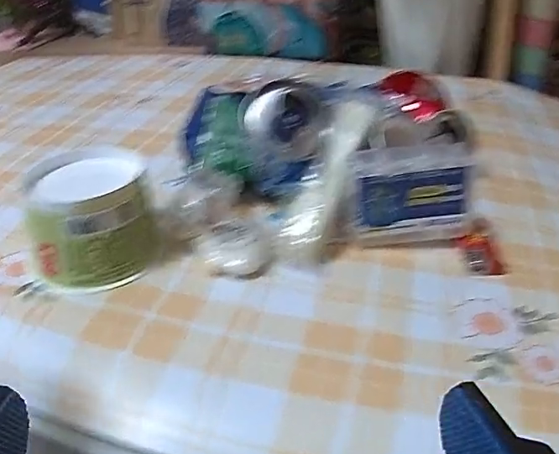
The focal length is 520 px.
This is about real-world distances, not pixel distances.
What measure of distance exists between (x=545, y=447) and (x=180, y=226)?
10.36 inches

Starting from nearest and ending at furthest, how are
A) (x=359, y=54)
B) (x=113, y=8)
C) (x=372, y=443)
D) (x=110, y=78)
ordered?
(x=372, y=443), (x=110, y=78), (x=359, y=54), (x=113, y=8)

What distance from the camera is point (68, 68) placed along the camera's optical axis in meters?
0.698

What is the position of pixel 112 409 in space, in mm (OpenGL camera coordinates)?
(-74, -81, -212)

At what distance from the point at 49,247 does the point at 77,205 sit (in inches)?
1.28

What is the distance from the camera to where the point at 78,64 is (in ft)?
2.357

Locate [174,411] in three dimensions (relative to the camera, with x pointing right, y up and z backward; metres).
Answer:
(-0.045, -0.080, -0.210)

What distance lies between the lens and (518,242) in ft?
1.040

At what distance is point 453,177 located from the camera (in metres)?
0.279

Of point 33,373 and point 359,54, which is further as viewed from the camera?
point 359,54

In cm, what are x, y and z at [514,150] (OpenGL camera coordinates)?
(22.2, 7.3, -44.7)

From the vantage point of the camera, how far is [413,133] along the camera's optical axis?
0.326 m

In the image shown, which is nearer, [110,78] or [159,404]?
[159,404]

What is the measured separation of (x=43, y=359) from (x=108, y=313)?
4.2 cm

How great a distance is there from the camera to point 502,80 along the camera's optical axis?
641mm

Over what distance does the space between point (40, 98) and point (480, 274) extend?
0.532 meters

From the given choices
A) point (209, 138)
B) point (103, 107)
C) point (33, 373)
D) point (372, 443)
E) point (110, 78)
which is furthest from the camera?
point (110, 78)

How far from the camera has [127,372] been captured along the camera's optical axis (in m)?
0.223

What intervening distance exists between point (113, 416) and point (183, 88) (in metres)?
0.444

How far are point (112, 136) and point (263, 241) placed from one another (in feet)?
0.751

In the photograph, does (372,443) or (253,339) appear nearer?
(372,443)

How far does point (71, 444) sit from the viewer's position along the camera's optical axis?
0.215 metres

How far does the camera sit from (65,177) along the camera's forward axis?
284 mm
